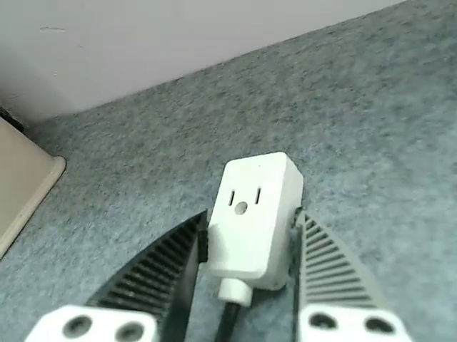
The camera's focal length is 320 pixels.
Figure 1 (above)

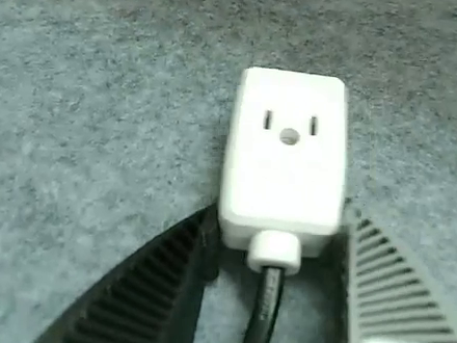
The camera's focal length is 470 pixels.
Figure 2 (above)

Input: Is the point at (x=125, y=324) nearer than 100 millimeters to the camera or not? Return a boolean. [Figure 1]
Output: true
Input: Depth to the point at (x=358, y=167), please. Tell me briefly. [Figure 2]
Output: 157 millimeters or so.
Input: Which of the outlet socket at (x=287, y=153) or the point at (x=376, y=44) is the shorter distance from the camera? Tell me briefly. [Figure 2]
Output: Should be the outlet socket at (x=287, y=153).
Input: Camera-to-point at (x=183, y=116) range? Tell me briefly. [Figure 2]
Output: Approximately 169 millimeters.
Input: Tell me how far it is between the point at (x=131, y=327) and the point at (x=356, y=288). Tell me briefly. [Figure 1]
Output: Somewhere around 57 millimeters.
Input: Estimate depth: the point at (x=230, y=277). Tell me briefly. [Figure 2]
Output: 135 millimeters, roughly.
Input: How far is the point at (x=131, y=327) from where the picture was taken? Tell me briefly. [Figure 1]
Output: Somewhere near 73 millimeters.
